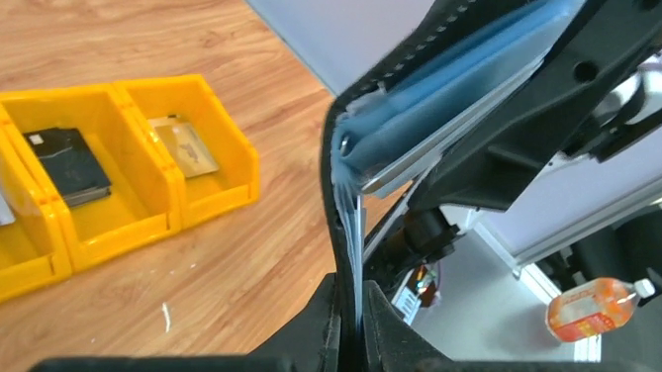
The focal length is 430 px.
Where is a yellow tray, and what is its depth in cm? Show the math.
Pixel: (233, 150)
Edges: (165, 78), (229, 209)
Size in pixels = √((229 − 165)² + (209 − 78)²) = 146 px
Actual size ≈ 18.2 cm
Depth = focal length × actual size / size in pixels = 430 × 18.2 / 146 = 53.6 cm
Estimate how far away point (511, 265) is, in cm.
94.1
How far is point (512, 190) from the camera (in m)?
0.188
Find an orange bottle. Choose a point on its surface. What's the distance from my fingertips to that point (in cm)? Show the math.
Where the fingertips would meet: at (353, 283), depth ≈ 14.9 cm
Orange bottle: at (591, 309), depth ≈ 83.2 cm
Forward = object depth − fingertip depth = 83.2 − 14.9 = 68.3 cm
Right of the fingertips ≈ 46.2 cm
Down from the fingertips ≈ 13.7 cm
Distance = √(forward² + right² + down²) = √(68.3² + 46.2² + 13.7²) = 83.6 cm
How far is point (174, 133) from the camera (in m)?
0.578
